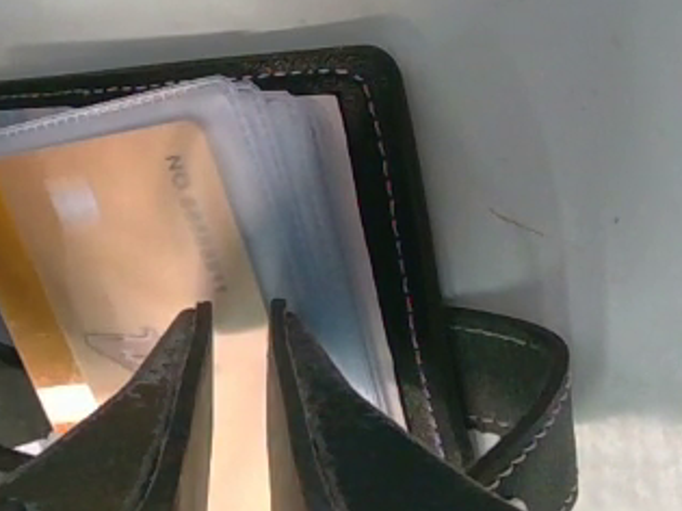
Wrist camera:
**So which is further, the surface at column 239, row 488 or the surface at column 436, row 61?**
the surface at column 239, row 488

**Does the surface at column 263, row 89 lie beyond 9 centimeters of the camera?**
yes

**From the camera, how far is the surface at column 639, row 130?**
11.3 centimeters

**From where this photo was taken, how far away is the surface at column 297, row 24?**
12.9 centimeters

